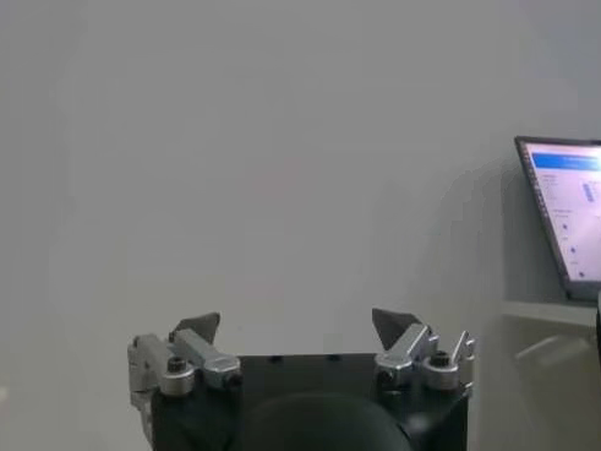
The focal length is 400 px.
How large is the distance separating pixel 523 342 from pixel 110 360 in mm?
642

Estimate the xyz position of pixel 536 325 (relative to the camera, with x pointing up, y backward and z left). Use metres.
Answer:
(-0.158, -0.643, -0.373)

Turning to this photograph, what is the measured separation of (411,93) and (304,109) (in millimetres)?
198

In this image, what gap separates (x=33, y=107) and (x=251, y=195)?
320 mm

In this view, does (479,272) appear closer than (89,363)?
No

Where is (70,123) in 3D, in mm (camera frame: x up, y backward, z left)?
(141, -547, 319)

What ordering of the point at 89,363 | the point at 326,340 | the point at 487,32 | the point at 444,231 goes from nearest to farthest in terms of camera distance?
the point at 89,363 → the point at 326,340 → the point at 444,231 → the point at 487,32

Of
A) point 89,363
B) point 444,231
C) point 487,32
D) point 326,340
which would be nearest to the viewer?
point 89,363

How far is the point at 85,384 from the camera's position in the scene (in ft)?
1.686

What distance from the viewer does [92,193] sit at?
0.545 m

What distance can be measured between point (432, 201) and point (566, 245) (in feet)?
0.658

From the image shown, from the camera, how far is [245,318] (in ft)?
1.895

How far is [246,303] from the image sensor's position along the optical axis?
58.1 centimetres

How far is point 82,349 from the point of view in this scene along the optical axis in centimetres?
51.9

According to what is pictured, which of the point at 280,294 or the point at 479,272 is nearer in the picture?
the point at 280,294

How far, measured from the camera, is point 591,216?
63.4cm

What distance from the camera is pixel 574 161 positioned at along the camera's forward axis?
67.6 cm

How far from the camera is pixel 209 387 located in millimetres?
145

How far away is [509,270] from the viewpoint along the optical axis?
2.274 feet

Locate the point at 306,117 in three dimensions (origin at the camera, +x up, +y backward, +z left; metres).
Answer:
(0.171, -0.644, -0.009)

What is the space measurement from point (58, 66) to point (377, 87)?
0.486 meters

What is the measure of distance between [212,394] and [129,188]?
1.574 ft

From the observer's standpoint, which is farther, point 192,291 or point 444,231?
point 444,231
